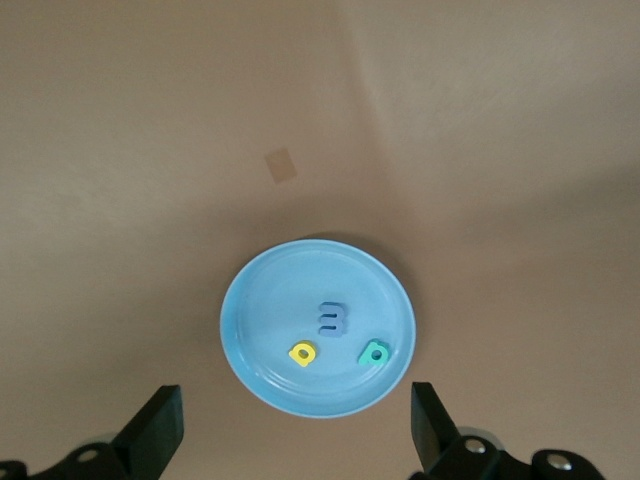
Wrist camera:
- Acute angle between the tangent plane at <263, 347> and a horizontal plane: 10 deg
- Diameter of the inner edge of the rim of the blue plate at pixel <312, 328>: 19cm
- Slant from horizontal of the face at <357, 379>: 20 deg
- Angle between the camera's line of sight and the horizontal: 75 deg
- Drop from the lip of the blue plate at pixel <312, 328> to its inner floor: 2cm
